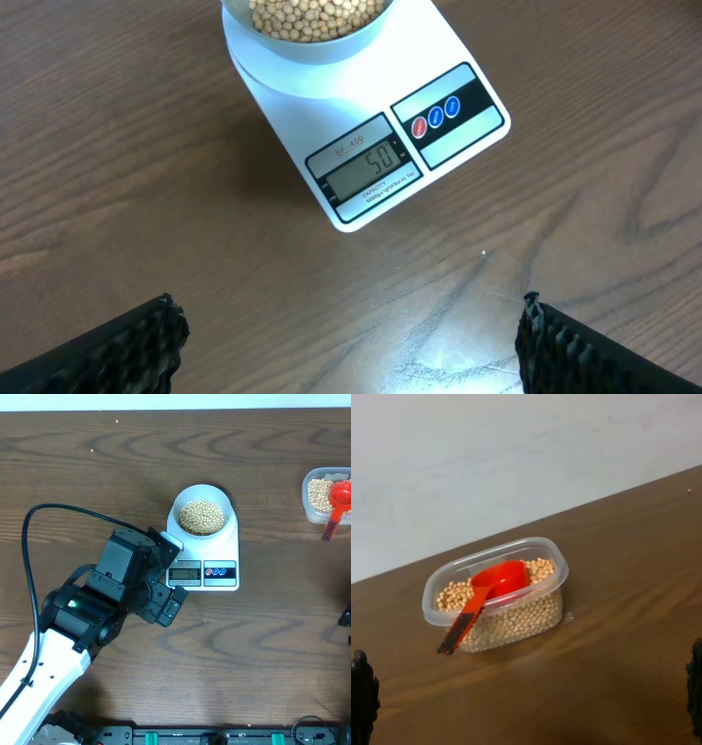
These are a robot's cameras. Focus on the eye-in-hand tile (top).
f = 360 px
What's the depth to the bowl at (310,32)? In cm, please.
23.3 cm
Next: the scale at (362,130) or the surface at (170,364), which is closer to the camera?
The surface at (170,364)
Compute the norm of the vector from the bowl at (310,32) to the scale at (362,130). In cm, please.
7.3 cm
